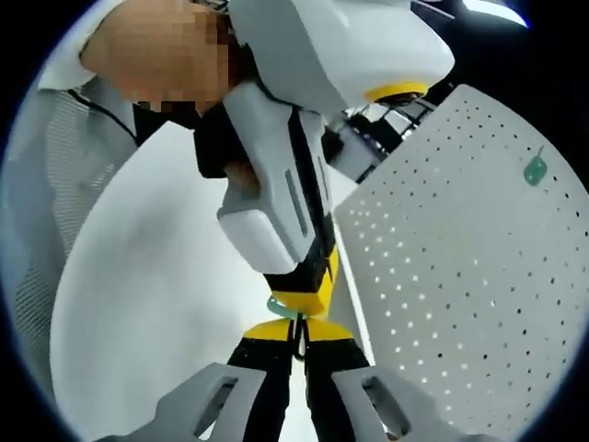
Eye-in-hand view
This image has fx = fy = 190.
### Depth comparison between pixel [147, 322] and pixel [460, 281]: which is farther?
pixel [460, 281]

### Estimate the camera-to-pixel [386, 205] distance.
10.7 inches

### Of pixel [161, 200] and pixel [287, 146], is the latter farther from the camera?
nope

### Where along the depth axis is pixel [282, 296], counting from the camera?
3.8 inches

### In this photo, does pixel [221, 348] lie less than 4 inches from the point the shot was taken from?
nope

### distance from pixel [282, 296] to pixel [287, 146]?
2.8 inches

